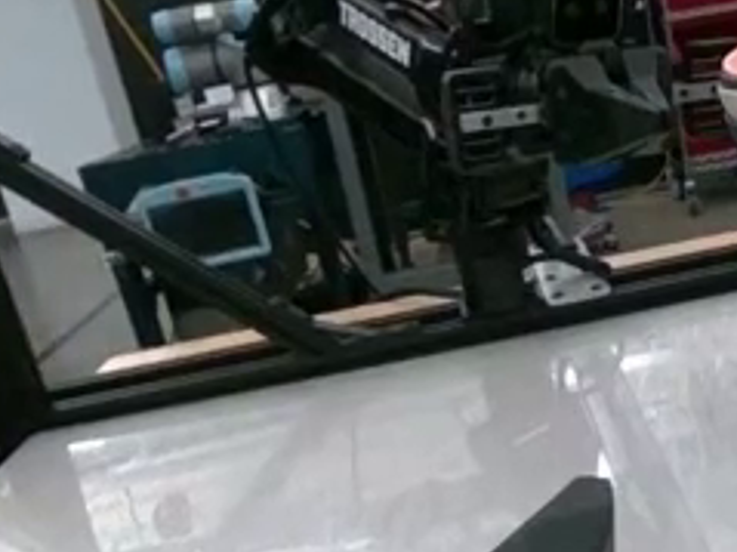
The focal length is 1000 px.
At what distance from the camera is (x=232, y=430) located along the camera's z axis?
69.5 cm

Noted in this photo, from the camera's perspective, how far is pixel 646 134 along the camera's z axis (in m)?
0.521

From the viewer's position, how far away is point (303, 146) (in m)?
2.768

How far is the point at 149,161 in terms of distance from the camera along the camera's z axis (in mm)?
2776

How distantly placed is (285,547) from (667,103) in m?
0.306

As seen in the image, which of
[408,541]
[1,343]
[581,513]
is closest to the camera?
[581,513]

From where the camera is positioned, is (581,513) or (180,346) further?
(180,346)

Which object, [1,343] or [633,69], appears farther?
[1,343]

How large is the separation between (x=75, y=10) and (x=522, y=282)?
450.2 cm

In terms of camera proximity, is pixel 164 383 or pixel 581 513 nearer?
pixel 581 513

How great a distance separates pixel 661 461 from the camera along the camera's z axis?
1.621 ft

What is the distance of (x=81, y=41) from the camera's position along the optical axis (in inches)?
192.97

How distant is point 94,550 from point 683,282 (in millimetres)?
434

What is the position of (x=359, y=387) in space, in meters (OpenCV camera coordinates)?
(-0.003, 0.078, 0.716)

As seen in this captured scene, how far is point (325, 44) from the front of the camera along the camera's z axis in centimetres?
77.1

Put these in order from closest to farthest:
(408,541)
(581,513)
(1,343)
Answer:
1. (581,513)
2. (408,541)
3. (1,343)

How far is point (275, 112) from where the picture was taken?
2.809 m

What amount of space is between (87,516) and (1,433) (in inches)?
6.91

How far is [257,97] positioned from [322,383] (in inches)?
84.92

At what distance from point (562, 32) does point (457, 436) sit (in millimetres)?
246

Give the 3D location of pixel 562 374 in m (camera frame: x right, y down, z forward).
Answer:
(0.129, 0.065, 0.646)

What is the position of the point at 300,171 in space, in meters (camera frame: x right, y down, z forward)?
(-0.160, -0.274, 2.763)

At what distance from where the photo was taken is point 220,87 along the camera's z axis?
2.861m
